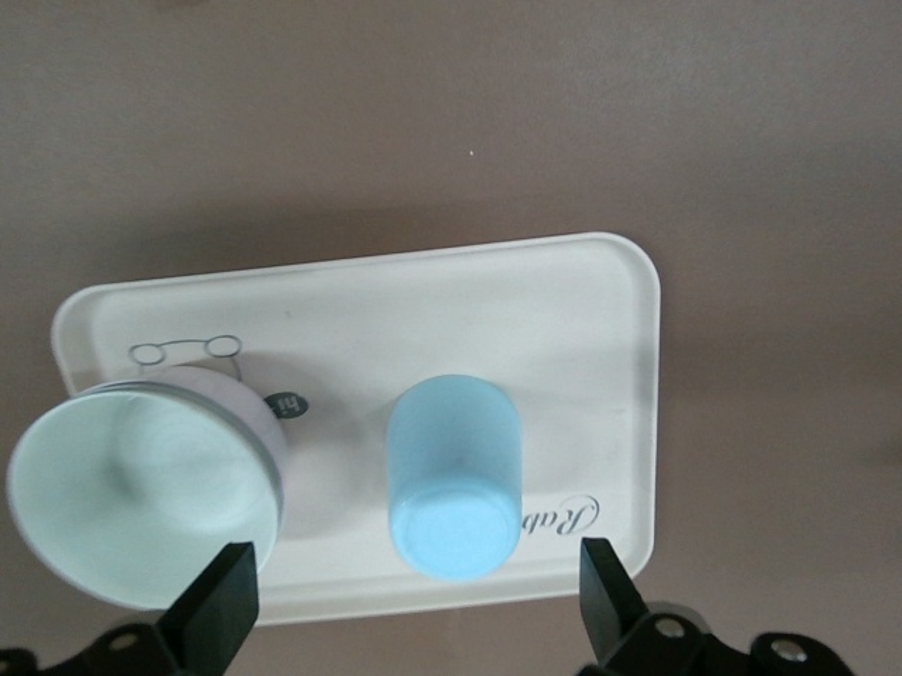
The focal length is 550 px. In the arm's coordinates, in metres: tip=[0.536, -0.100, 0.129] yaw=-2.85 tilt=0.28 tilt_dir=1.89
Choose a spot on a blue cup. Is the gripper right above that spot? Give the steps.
Blue cup: pixel (455, 454)
Where the gripper would land: (433, 369)
Gap right in the image ≈ 0.011 m
Gap up in the image ≈ -0.009 m
Image right, in the arm's axes = (cos(yaw), sin(yaw)) = (cos(-2.85), sin(-2.85)) = (-0.958, -0.287)
Image up, in the arm's axes = (-sin(yaw), cos(yaw)) = (0.287, -0.958)
Move = gap right · image right + gap up · image up = 0.011 · (-0.958, -0.287) + (-0.009) · (0.287, -0.958) = (-0.013, 0.005) m
Goal = tip + move = (0.536, -0.100) + (-0.013, 0.005) = (0.523, -0.095) m
Distance to move = √((-0.013)² + 0.005²) = 0.014 m
Lined up (within 0.02 m)? 0.014 < 0.02, so yes
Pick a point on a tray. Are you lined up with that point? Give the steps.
Tray: pixel (550, 317)
Where the gripper would land: (433, 369)
Gap right in the image ≈ 0.061 m
Gap up in the image ≈ 0.027 m
Image right, in the arm's axes = (cos(yaw), sin(yaw)) = (cos(-2.85), sin(-2.85)) = (-0.958, -0.287)
Image up, in the arm's axes = (-sin(yaw), cos(yaw)) = (0.287, -0.958)
Move = gap right · image right + gap up · image up = 0.061 · (-0.958, -0.287) + 0.027 · (0.287, -0.958) = (-0.051, -0.043) m
Goal = tip + move = (0.536, -0.100) + (-0.051, -0.043) = (0.485, -0.143) m
Distance to move = √((-0.051)² + (-0.043)²) = 0.067 m
Lined up (within 0.02 m)? 0.067 ≥ 0.02, so no
